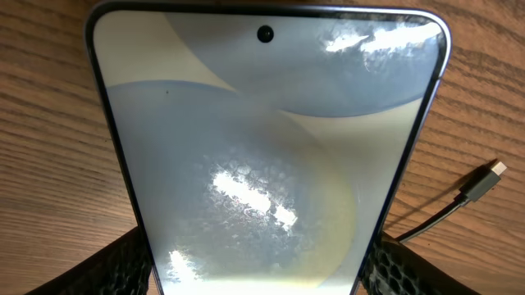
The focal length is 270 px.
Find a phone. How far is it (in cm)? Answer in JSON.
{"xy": [267, 98], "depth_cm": 5.8}
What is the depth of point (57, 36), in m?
0.09
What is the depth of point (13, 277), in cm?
16.9
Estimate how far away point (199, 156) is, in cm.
6.6
